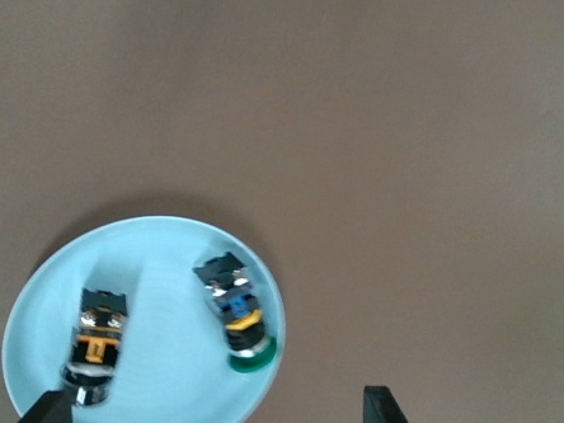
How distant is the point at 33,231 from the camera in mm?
298

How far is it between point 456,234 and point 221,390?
0.23 meters

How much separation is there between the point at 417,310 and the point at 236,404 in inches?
6.71

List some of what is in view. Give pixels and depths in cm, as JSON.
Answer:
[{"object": "green-capped switch", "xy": [238, 319], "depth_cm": 32.6}, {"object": "plate", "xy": [164, 403], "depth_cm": 35.9}, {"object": "orange switch", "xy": [99, 346], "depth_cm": 29.6}]

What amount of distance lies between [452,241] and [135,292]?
0.858 feet

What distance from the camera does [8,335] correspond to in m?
0.29

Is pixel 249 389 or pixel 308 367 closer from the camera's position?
pixel 249 389

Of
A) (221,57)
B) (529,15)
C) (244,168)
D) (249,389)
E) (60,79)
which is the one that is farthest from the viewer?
(529,15)

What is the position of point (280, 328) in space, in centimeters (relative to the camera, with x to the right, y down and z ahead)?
(-0.2, 8.5, 35.9)

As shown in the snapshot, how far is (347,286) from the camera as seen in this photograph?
0.39 metres

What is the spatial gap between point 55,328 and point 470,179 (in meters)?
0.34

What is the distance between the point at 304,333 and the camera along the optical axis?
1.277 feet

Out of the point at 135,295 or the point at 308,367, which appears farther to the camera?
the point at 308,367

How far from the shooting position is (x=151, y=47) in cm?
29.9

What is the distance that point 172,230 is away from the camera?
325 millimetres

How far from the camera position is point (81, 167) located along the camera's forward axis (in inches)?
11.81

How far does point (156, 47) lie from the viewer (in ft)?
0.98

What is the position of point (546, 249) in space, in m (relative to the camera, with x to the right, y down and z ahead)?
(0.243, 0.035, 0.465)
